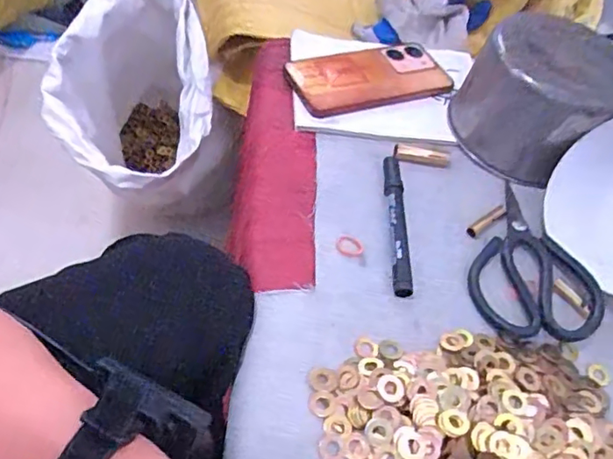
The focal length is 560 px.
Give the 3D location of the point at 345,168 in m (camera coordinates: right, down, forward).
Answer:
(0.034, -0.052, 0.479)

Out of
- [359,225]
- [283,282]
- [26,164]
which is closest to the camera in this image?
[283,282]

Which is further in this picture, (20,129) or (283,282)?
(20,129)

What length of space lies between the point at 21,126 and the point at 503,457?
3.315ft

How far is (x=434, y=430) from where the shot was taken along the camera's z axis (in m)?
0.34

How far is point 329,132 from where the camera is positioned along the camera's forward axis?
50.0 cm

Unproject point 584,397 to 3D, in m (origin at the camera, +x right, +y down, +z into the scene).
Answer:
(0.184, 0.111, 0.376)

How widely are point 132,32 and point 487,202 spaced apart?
20.90 inches

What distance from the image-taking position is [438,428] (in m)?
0.34

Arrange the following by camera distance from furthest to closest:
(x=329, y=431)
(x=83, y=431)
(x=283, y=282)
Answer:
1. (x=283, y=282)
2. (x=329, y=431)
3. (x=83, y=431)

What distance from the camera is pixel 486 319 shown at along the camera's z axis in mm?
407

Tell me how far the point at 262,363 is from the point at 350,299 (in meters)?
0.08

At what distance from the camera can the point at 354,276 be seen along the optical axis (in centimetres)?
41.2

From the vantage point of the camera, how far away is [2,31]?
1102 mm

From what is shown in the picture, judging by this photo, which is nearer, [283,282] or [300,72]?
[283,282]

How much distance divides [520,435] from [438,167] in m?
0.24

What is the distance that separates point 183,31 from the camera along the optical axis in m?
0.70

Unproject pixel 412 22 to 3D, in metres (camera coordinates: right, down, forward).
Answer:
(0.140, -0.274, 0.744)

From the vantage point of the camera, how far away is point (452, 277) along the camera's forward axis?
43.3 centimetres

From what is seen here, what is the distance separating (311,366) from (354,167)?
0.19m

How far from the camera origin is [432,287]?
424 millimetres

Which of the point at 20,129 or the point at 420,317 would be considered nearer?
the point at 420,317

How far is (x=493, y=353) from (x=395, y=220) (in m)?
0.12
